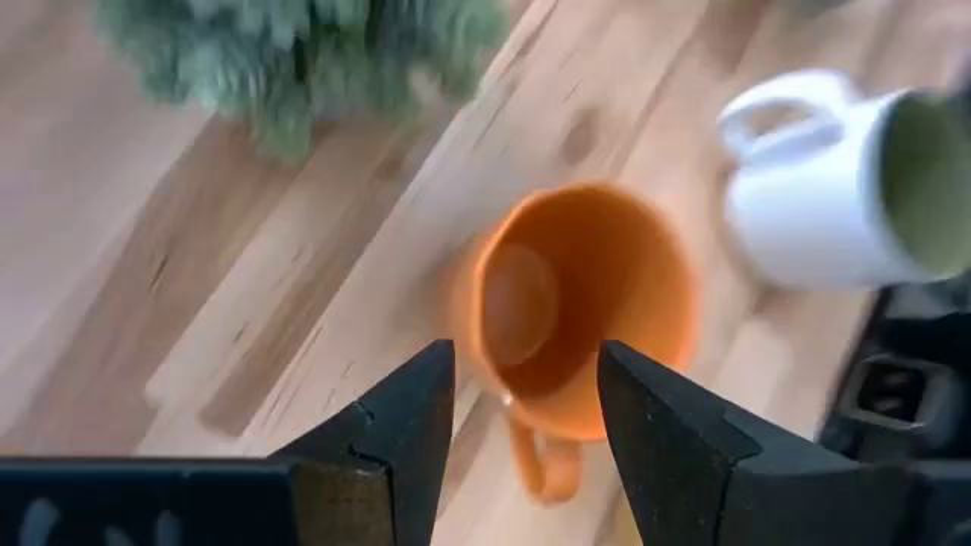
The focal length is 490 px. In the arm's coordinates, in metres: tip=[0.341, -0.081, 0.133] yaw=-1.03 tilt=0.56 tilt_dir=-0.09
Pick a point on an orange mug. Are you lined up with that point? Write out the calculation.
Orange mug: pixel (574, 279)
Going straight down, the gripper lands at: (410, 342)
Gap right in the picture ≈ 0.077 m
Gap up in the picture ≈ 0.031 m
Picture right, in the arm's axes = (cos(yaw), sin(yaw)) = (cos(-1.03), sin(-1.03)) = (0.515, -0.857)
Picture up, in the arm's axes = (-sin(yaw), cos(yaw)) = (0.857, 0.515)
Move = gap right * picture right + gap up * picture up = 0.077 * (0.515, -0.857) + 0.031 * (0.857, 0.515) = (0.066, -0.050) m
Goal = tip + move = (0.341, -0.081) + (0.066, -0.050) = (0.407, -0.131) m
Length of the move = sqrt(0.066^2 + (-0.050)^2) = 0.083 m
Lined up (within 0.02 m)? 0.083 >= 0.02, so no
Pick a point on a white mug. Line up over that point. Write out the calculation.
White mug: pixel (847, 202)
Going straight down, the gripper lands at: (410, 342)
Gap right in the picture ≈ 0.195 m
Gap up in the picture ≈ 0.067 m
Picture right, in the arm's axes = (cos(yaw), sin(yaw)) = (cos(-1.03), sin(-1.03)) = (0.515, -0.857)
Picture up, in the arm's axes = (-sin(yaw), cos(yaw)) = (0.857, 0.515)
Move = gap right * picture right + gap up * picture up = 0.195 * (0.515, -0.857) + 0.067 * (0.857, 0.515) = (0.158, -0.133) m
Goal = tip + move = (0.341, -0.081) + (0.158, -0.133) = (0.499, -0.214) m
Length of the move = sqrt(0.158^2 + (-0.133)^2) = 0.207 m
Already lined up (within 0.02 m)? 0.207 >= 0.02, so no
